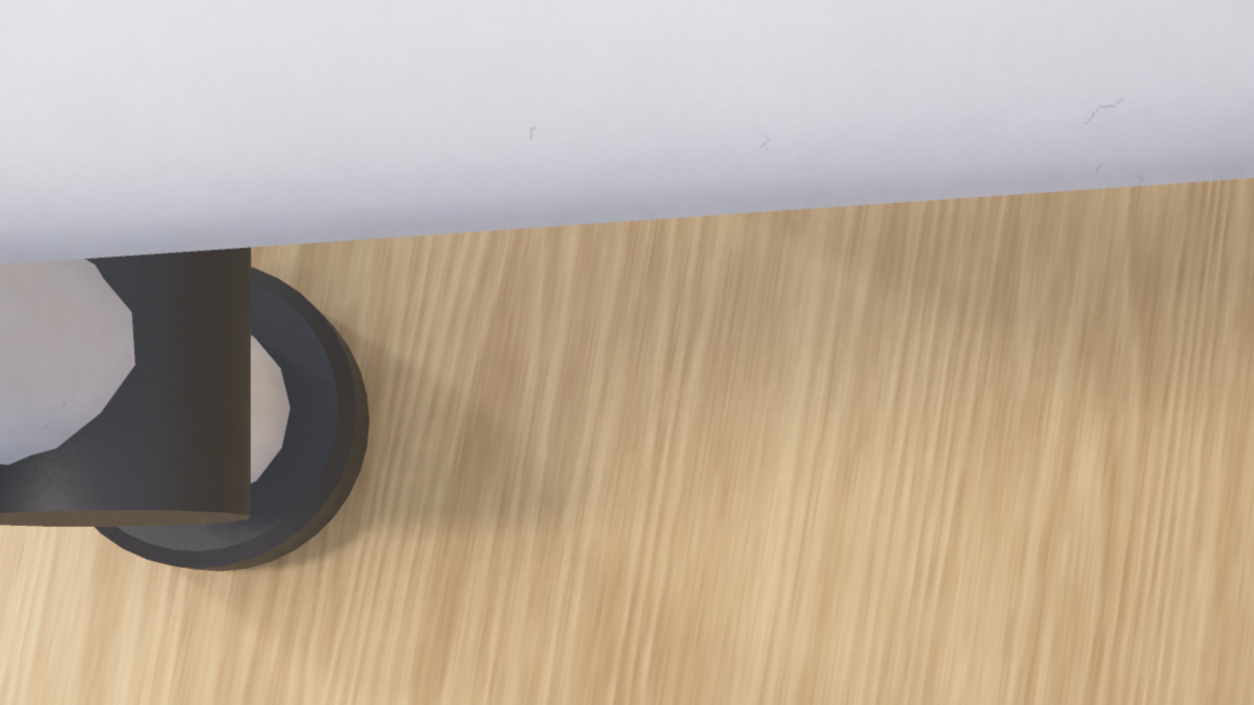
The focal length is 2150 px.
Nearer to camera: the spot at (113,295), or the spot at (118,537)? Answer: spot at (113,295)
what depth is the spot at (195,473) at
Use centimetres. Number only. Answer: 41.5
Measure the spot at (976,330) to the spot at (1145,341), straight line. Use centimetres. Number only. Answer: 4.5
